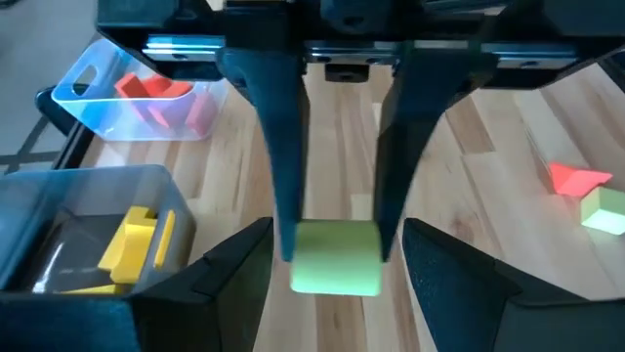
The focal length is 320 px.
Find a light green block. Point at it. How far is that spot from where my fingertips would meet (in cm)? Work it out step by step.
Where the fingertips would meet: at (344, 234), depth ≈ 11.0 cm
Light green block: at (604, 200), depth ≈ 28.8 cm
Forward = object depth − fingertip depth = 28.8 − 11.0 = 17.8 cm
Right of the fingertips ≈ 25.6 cm
Down from the fingertips ≈ 0.1 cm
Distance = √(forward² + right² + down²) = √(17.8² + 25.6² + 0.1²) = 31.2 cm
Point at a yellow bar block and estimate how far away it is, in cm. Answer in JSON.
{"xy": [168, 229], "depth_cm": 28.9}
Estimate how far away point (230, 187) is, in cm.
37.9
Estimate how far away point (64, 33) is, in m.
2.50
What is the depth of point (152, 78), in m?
0.46
